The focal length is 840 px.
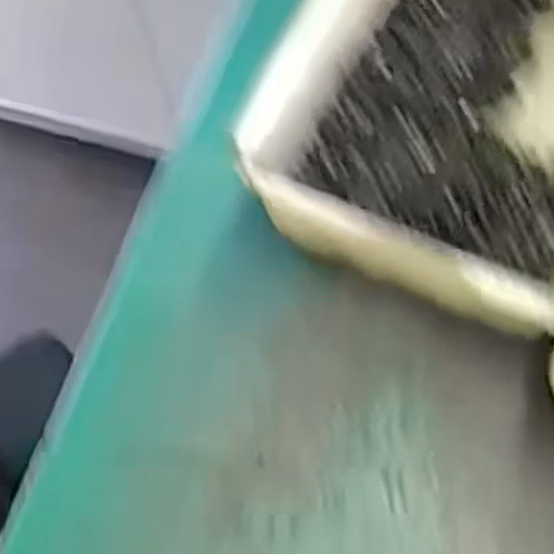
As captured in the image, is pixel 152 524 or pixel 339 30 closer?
pixel 152 524

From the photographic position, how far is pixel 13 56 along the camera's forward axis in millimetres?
1045

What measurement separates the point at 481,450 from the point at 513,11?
20.8 centimetres

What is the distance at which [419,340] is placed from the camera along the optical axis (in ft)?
1.053

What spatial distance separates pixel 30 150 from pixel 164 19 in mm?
423

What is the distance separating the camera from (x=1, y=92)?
111.7 cm

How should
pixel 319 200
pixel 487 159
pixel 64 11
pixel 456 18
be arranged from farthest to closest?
pixel 64 11 → pixel 456 18 → pixel 487 159 → pixel 319 200

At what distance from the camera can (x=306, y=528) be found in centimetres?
29.6

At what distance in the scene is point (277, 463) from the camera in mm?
307

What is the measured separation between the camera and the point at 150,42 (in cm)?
92.7

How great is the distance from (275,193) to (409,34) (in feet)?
0.422

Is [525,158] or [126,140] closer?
[525,158]

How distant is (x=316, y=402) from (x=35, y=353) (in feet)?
0.729

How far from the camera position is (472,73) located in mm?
375

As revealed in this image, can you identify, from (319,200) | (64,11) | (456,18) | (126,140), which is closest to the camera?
(319,200)

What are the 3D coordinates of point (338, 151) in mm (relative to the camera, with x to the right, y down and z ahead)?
(25, -51, 339)

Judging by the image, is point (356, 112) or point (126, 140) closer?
point (356, 112)

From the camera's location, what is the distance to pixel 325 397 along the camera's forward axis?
316 mm

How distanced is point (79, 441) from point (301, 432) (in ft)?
0.259

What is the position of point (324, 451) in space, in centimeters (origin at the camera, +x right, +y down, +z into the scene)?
(1.8, 6.4, 30.8)

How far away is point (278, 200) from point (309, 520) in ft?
0.372

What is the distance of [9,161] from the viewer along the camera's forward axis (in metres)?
1.225

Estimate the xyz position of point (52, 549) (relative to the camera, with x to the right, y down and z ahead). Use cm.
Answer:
(-7.5, 9.2, 29.5)
